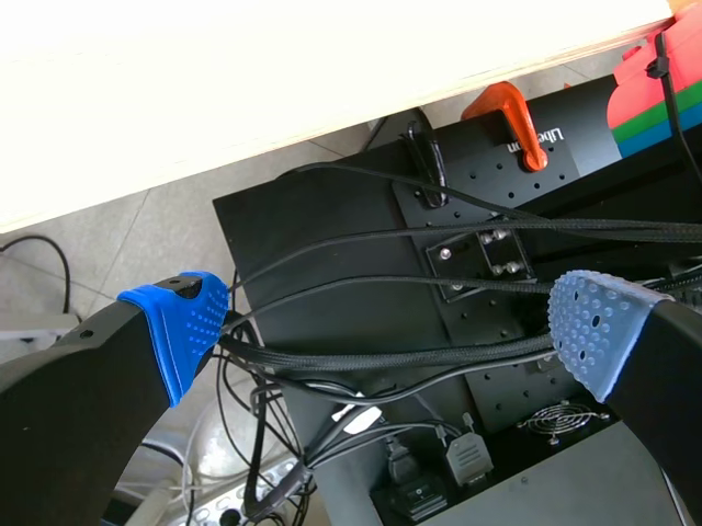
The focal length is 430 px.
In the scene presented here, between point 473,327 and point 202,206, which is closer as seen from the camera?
point 473,327

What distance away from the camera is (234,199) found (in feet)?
1.29

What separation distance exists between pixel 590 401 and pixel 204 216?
755mm

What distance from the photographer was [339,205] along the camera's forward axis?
0.41m

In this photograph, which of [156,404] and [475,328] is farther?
[475,328]

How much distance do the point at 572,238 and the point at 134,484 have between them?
860 millimetres

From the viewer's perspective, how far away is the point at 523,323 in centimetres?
41.3

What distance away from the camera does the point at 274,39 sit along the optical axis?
0.17 m

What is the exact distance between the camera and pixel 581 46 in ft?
0.62

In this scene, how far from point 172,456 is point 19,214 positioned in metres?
0.79

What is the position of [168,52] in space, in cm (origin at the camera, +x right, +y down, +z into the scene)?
(-6.9, -8.2, 15.8)

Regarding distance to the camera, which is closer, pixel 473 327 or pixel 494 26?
pixel 494 26

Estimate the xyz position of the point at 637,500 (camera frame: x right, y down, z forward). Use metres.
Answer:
(0.227, 0.183, 0.342)

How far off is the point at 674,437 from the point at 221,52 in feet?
0.59

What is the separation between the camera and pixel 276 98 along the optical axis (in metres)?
0.16

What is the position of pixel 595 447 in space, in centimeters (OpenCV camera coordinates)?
(18.9, 13.9, 33.6)

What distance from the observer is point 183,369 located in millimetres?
101

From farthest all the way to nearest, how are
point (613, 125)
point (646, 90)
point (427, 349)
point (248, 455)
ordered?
point (248, 455) → point (427, 349) → point (613, 125) → point (646, 90)

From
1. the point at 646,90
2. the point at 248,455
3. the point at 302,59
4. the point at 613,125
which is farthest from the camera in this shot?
the point at 248,455

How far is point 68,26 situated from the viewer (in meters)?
0.15

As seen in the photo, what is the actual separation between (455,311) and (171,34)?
0.32 m

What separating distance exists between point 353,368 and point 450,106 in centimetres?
78.3

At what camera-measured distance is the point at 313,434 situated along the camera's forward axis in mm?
383
